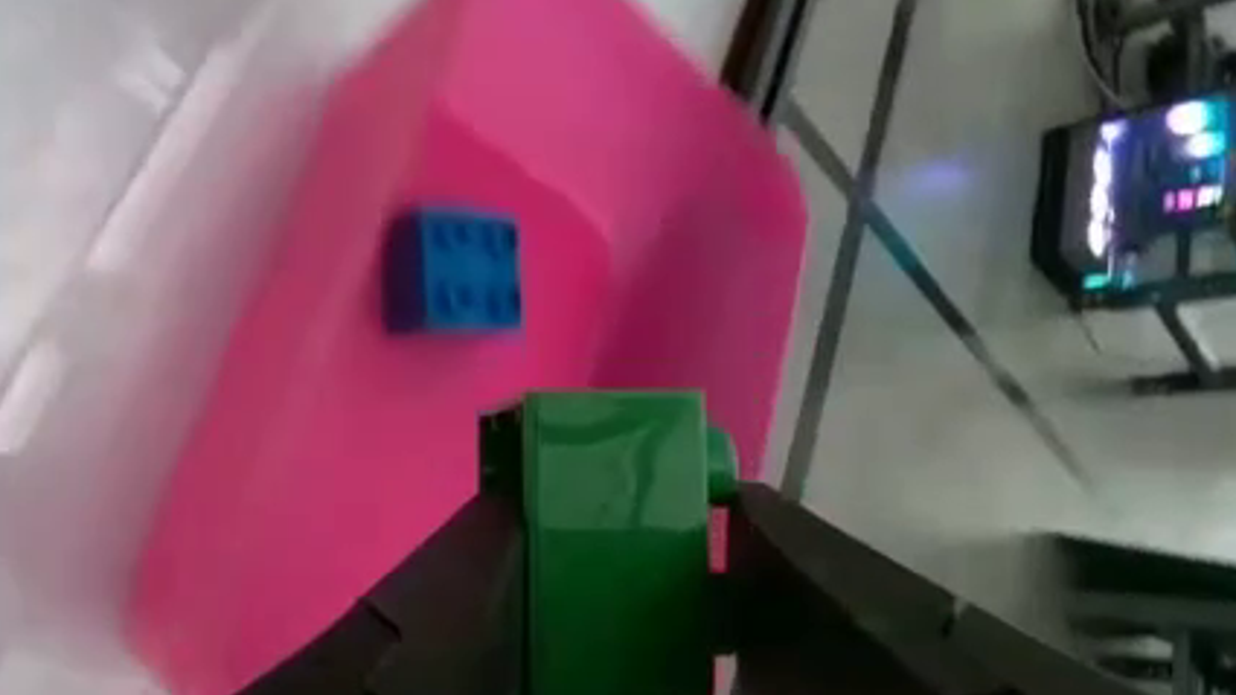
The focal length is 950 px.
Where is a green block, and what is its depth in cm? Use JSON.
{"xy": [620, 481], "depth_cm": 9.6}
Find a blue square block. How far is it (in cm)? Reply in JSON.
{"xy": [452, 245], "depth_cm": 24.5}
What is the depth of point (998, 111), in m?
2.630
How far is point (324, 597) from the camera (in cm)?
23.6
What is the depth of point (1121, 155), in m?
2.717
